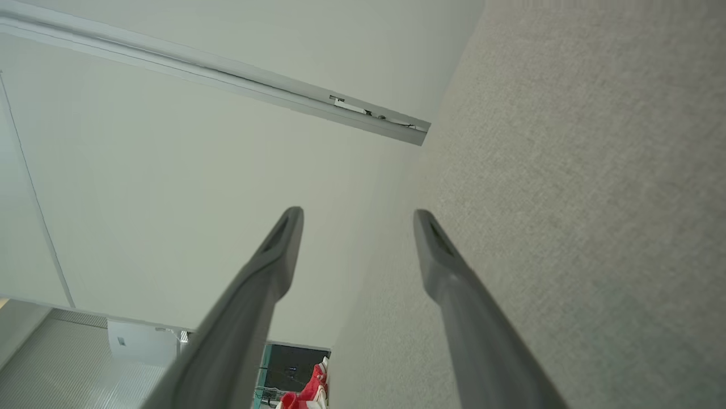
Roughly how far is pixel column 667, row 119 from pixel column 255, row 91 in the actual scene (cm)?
~67.6 centimeters.

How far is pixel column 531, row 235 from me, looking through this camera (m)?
~0.167 meters.

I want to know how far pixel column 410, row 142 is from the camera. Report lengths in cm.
~71.5 centimeters.

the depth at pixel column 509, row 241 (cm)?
~18.2 centimeters.

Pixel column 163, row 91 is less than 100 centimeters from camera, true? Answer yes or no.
Yes.

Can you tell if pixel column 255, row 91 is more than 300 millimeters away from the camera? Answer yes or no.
Yes.

